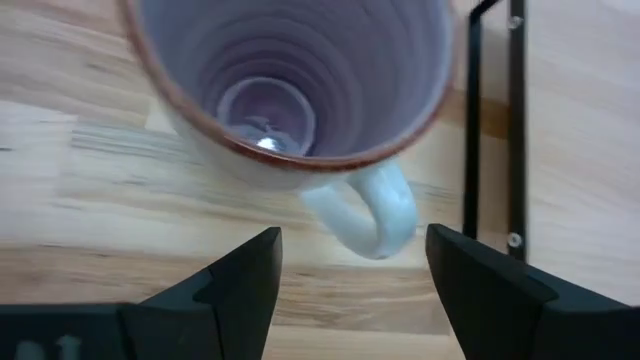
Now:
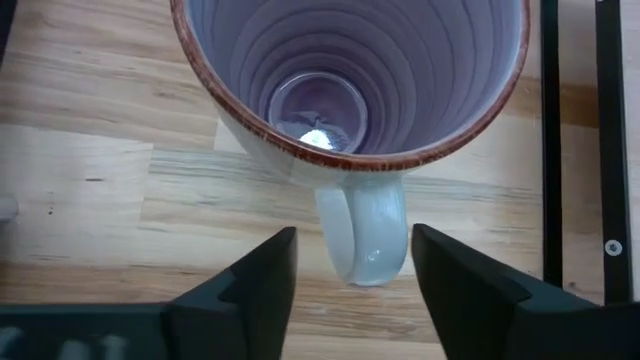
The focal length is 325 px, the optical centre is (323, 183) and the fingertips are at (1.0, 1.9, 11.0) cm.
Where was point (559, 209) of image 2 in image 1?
[475, 207]
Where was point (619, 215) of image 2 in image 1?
[519, 211]
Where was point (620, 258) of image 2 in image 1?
[519, 249]
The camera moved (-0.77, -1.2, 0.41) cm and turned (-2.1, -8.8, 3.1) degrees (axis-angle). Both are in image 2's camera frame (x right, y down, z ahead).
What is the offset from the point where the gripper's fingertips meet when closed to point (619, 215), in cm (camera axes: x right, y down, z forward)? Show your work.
Match in image 1: (519, 211)
Lens distortion: small
With the camera's turn undone = (519, 211) rotated by (2.1, 8.8, -3.1) degrees = (595, 188)
Parallax in y = 188 - 215 = -27 px
Pixels from centre = 188 - 183 = 5 px
Depth = (focal length × move down - pixels from centre × move ahead) / parallax = (325 × (-1.2) - 5 × 0.41) / (-27) = (-390 - 2.05) / (-27) = -392.05 / (-27) = 14.5 cm
Right of the camera ≈ 13.4 cm
Down from the camera ≈ 1.5 cm
From the fingertips = (right, down, depth) - fingertips = (13.4, 1.5, 14.5) - (1.0, 1.9, 11.0) = (12.4, -0.4, 3.5) cm
If I closed now, would that point be between the fingertips? no
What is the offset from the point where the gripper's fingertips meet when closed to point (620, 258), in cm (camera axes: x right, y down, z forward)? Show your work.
Match in image 1: (519, 249)
Lens distortion: small
With the camera's turn undone = (519, 249) rotated by (2.1, 8.8, -3.1) degrees = (596, 230)
Parallax in y = 230 - 258 = -28 px
Pixels from centre = 230 - 183 = 47 px
Depth = (focal length × move down - pixels from centre × move ahead) / parallax = (325 × (-1.2) - 47 × 0.41) / (-28) = (-390 - 19.27) / (-28) = -409.27 / (-28) = 14.6 cm
Right of the camera ≈ 13.5 cm
Down from the camera ≈ 3.4 cm
From the fingertips = (right, down, depth) - fingertips = (13.5, 3.4, 14.6) - (1.0, 1.9, 11.0) = (12.5, 1.5, 3.6) cm
If I closed now, would that point be between the fingertips? no
